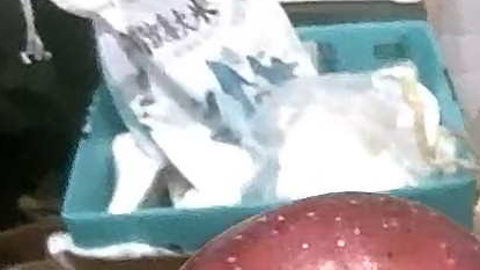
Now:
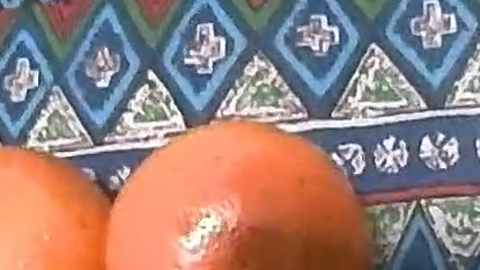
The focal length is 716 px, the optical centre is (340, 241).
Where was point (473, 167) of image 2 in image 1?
out of view
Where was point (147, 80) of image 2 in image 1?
out of view
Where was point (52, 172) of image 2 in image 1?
out of view
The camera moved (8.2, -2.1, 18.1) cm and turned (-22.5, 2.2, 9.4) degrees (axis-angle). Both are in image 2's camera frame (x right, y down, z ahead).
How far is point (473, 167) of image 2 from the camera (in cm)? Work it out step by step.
In image 1: out of view, so can't triangulate
Depth ≈ 21.0 cm
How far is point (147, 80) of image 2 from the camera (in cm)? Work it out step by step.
In image 1: out of view, so can't triangulate
Depth ≈ 22.5 cm
